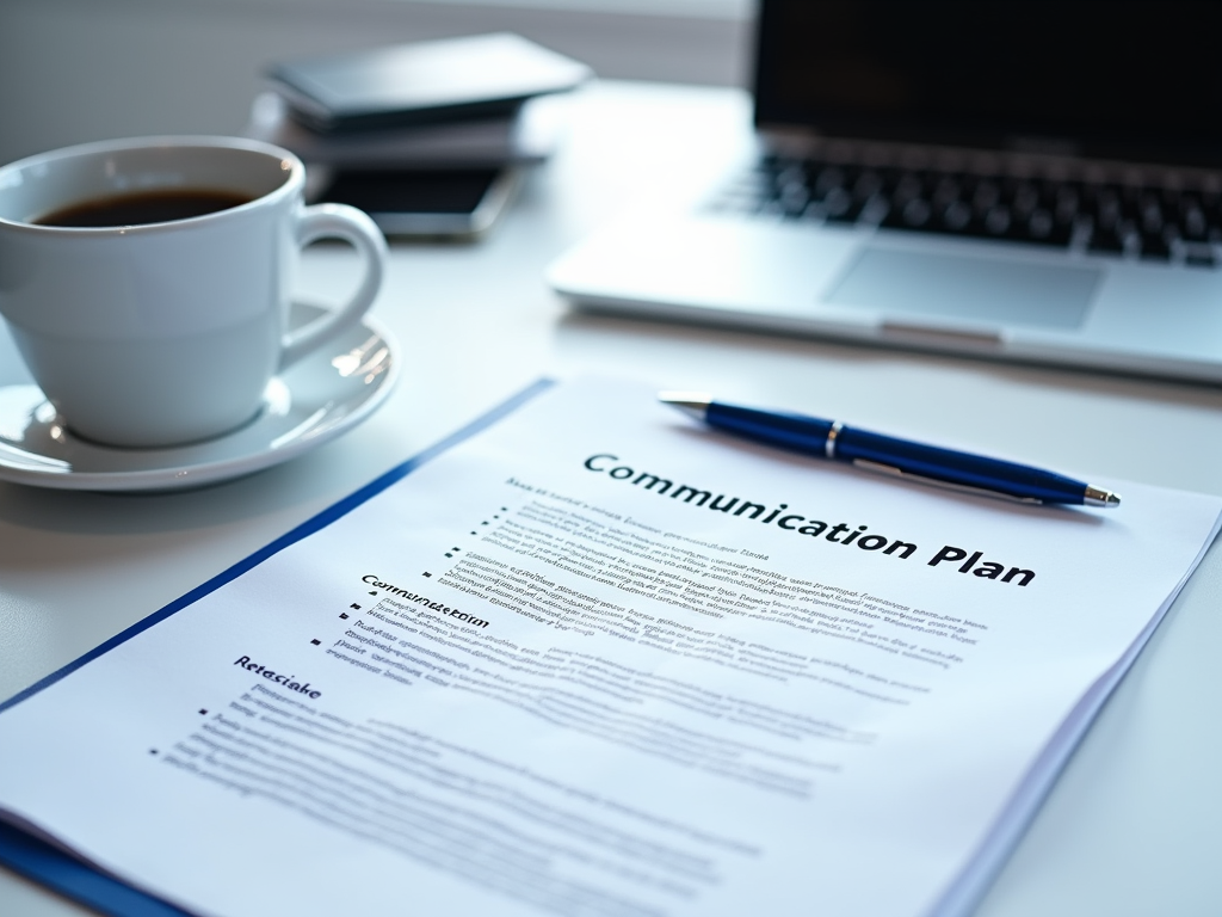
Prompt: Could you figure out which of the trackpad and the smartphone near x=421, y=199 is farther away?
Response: The smartphone.

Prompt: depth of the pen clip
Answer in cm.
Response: About 57.3 cm.

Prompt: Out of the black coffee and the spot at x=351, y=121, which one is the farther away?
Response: The spot at x=351, y=121.

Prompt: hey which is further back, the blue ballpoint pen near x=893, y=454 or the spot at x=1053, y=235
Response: The spot at x=1053, y=235.

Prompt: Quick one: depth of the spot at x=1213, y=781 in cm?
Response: About 47.5 cm.

